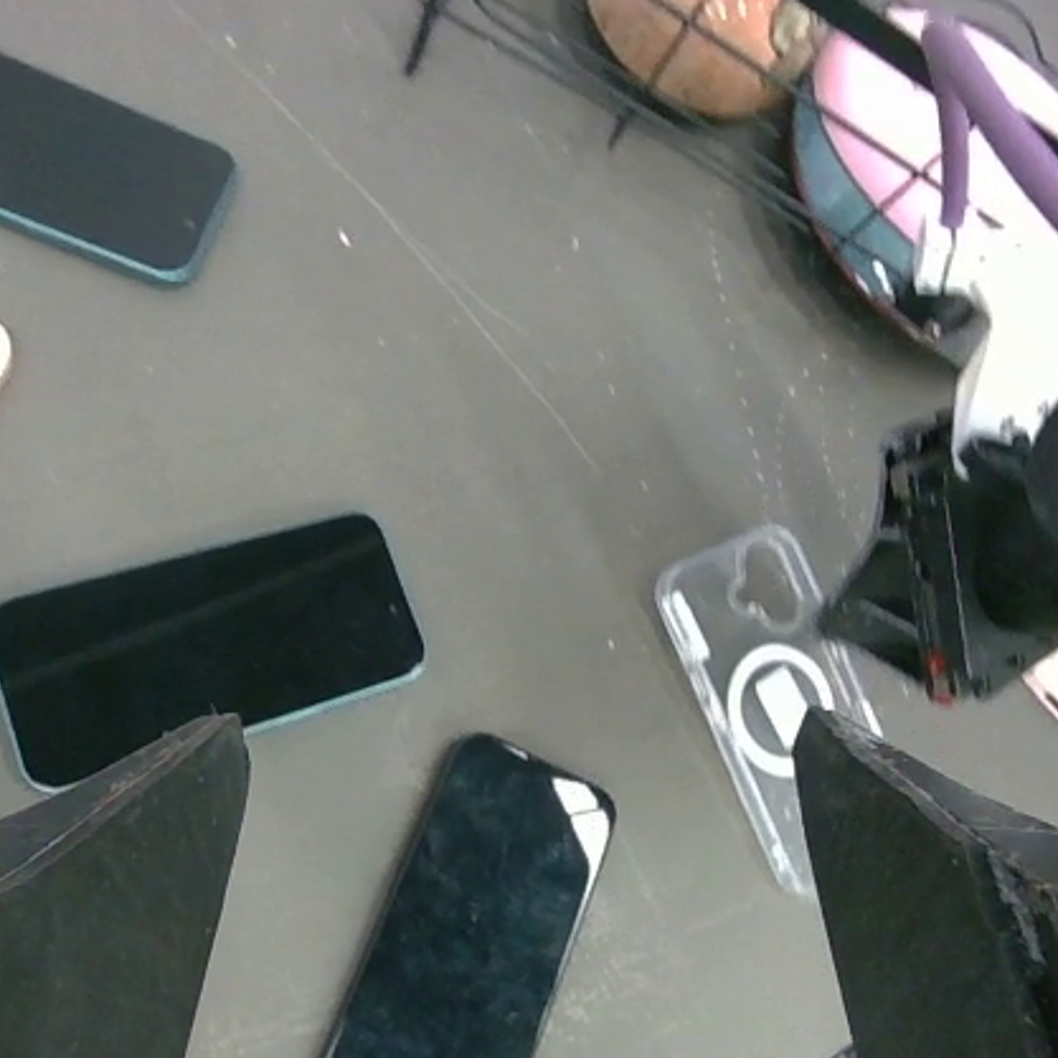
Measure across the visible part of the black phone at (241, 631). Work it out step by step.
Real span ≈ 14.5 cm
Edges: (2, 704), (400, 583)
Span in the image = √((400 − 2)² + (704 − 583)²) = 416 px
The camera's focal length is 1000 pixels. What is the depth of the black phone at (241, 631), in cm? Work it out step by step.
Distance from the camera = focal length × real span ÷ span in the image = 1000 × 14.5 ÷ 416 = 34.9 cm
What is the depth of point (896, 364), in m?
0.527
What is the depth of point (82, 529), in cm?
35.8
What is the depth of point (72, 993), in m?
0.093
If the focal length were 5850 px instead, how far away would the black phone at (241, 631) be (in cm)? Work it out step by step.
Distance from the camera = focal length × real span ÷ span in the image = 5850 × 14.5 ÷ 416 = 203.9 cm
